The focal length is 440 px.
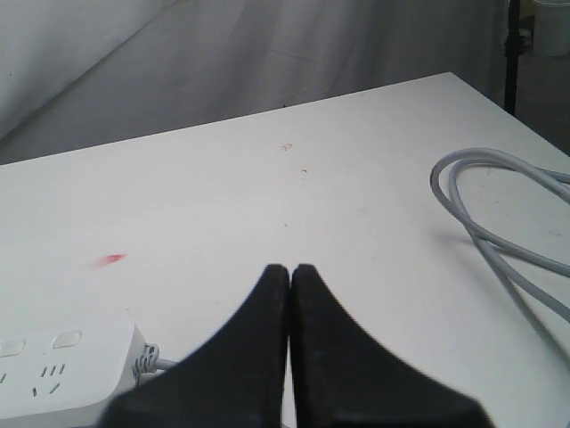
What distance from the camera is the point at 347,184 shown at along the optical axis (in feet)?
1.57

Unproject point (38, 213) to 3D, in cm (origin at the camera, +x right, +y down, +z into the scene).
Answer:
(-29.4, 2.0, 53.1)

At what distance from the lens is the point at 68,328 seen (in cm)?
33.0

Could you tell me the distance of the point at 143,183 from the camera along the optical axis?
55.1 cm

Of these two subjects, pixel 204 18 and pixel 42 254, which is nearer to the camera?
pixel 42 254

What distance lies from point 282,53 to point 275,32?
45mm

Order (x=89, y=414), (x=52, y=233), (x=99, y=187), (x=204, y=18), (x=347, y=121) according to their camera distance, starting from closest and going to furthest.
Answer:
(x=89, y=414), (x=52, y=233), (x=99, y=187), (x=347, y=121), (x=204, y=18)

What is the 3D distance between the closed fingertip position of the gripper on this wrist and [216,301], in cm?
25.8

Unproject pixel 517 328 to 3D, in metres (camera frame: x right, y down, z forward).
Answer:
(0.160, 0.090, 0.303)

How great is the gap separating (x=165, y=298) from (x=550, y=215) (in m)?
0.34

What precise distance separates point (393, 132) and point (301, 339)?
50.1 centimetres

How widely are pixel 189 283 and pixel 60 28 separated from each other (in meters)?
0.66

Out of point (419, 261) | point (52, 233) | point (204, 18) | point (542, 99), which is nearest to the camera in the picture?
point (419, 261)

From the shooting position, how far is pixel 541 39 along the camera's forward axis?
94.57 inches

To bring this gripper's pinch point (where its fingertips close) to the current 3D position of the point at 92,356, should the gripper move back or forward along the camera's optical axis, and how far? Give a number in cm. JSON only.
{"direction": "forward", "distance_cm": 18.5}

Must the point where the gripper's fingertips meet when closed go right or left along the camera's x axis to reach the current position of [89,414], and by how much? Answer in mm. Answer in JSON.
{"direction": "left", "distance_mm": 125}

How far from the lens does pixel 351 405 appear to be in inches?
2.13

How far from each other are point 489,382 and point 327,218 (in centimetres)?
20.5

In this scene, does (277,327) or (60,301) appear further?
(60,301)

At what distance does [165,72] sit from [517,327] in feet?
2.60

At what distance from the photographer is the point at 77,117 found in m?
0.91

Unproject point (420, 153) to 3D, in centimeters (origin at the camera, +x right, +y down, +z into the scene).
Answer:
(15.6, -4.9, 50.4)

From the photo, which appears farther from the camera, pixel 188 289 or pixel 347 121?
pixel 347 121

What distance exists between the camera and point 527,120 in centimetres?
187.9

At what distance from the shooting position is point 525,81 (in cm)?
219.3

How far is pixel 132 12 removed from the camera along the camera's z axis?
2.705ft

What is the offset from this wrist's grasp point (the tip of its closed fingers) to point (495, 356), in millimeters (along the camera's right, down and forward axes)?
(136, 70, 169)
